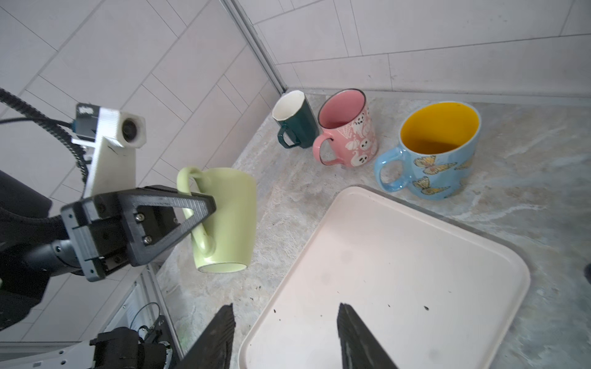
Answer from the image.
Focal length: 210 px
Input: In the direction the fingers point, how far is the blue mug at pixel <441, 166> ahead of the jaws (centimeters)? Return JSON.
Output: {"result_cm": 18.8}
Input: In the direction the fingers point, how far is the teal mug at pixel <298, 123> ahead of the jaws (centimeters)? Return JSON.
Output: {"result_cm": 42.4}
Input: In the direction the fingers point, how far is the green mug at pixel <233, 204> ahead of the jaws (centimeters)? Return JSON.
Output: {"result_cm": 14.6}
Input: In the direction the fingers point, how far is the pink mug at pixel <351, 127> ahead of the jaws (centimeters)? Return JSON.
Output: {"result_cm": 30.2}
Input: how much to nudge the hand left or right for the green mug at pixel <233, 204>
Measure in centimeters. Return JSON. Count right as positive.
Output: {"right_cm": -5.5}
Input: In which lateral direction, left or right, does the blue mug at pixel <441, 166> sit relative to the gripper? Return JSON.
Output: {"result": "right"}
